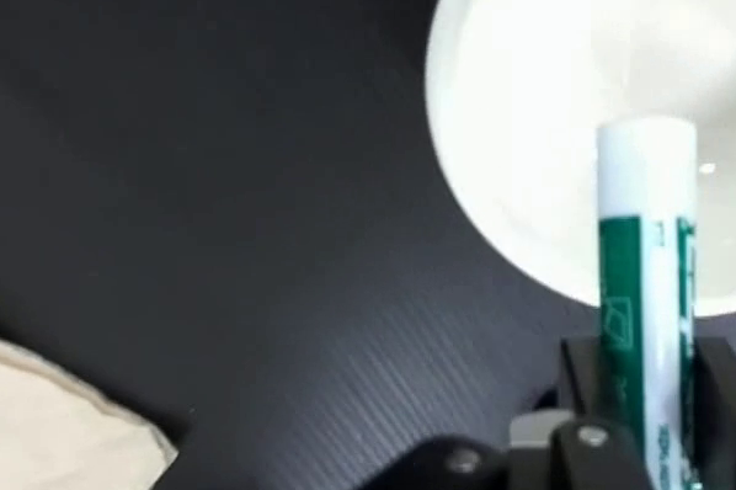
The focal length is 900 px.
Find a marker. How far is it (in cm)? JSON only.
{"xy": [644, 272], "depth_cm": 15.2}
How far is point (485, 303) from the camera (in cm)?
33.0
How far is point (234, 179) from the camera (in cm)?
31.3
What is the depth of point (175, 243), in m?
0.329
